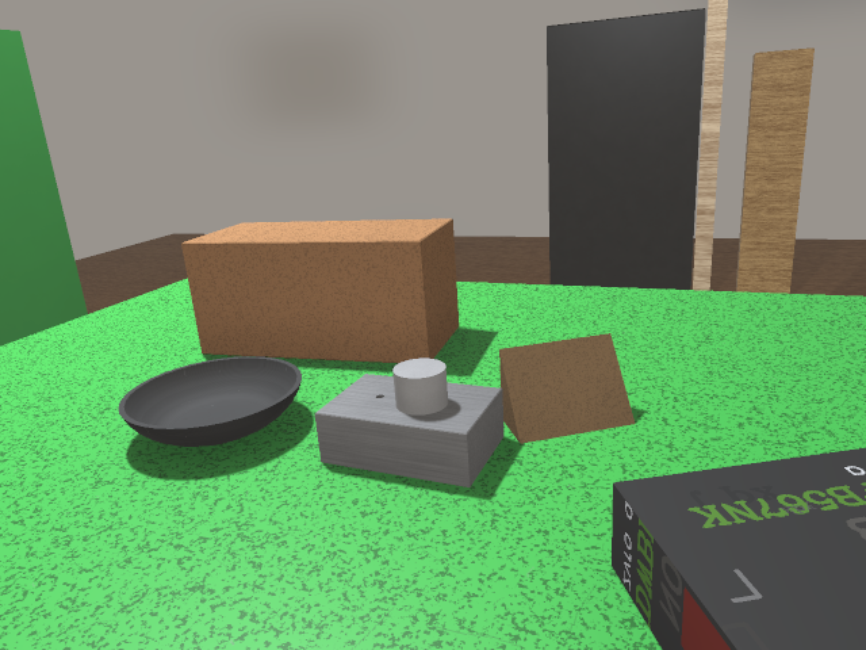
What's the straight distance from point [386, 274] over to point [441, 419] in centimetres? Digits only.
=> 15.7
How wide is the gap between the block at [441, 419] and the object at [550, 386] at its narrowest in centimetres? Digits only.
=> 0.5
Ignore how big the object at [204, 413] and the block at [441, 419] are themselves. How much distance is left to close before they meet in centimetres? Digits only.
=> 3.1
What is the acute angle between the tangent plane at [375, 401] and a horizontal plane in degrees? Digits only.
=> 1
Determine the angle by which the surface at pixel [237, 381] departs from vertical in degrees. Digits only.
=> 46
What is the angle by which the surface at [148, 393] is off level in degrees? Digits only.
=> 62
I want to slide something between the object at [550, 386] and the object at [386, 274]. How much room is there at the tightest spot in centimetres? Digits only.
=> 9.9
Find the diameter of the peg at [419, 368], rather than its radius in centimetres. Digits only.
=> 2.6
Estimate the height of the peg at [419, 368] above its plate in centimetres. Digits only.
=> 1.9
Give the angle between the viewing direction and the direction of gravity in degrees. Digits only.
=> 72
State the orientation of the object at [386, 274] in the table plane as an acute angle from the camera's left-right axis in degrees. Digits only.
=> 17
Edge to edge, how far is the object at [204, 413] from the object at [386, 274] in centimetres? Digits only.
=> 5.7
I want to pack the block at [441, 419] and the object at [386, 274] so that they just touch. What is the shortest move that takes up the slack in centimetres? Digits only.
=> 8.4
